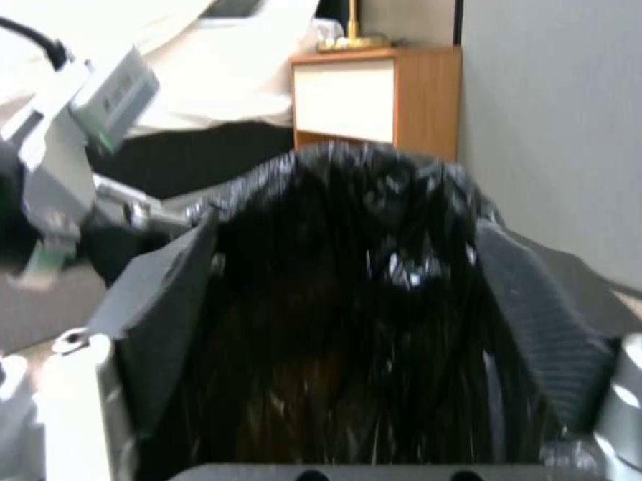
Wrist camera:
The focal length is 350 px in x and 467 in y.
1. How far does the point at (267, 86) lie from the point of view of this shot? (Unit: mm) Roughly is fine.
1004 millimeters
2. Am I right that the point at (419, 117) is closer to the camera than the point at (85, 105), or not? Write 1 for yes and 0 for no.
0
3. Quick one: the point at (580, 123) nearer the lens than the point at (262, 139)? Write 1 for yes and 0 for no.
1
4. Find the depth of the point at (479, 22). (Unit: mm) Roughly is fine.
903 millimeters
5. Length of the straight line joining the point at (580, 123) and the point at (419, 117)? (Unit: mm) Roughly is fine.
359 millimeters
6. How much distance separates the camera from the point at (566, 217)? (Unit: mm) Roughly is fine.
855 millimeters
